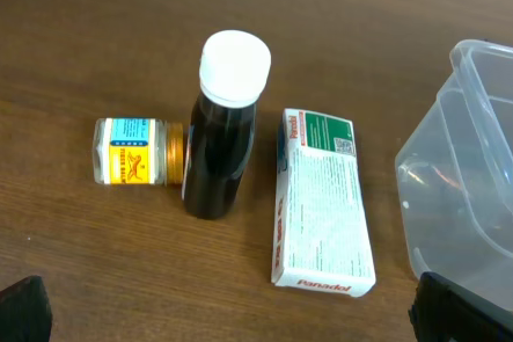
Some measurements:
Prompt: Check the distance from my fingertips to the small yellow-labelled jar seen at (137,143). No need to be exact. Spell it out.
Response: fourteen centimetres

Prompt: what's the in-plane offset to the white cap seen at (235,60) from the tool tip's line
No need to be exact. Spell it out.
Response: zero centimetres to the right, four centimetres up

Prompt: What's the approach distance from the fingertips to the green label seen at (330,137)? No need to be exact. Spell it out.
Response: seventeen centimetres

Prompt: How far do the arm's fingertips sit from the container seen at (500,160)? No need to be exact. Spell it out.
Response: fifteen centimetres

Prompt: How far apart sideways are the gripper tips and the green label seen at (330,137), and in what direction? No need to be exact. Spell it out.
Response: seven centimetres to the right

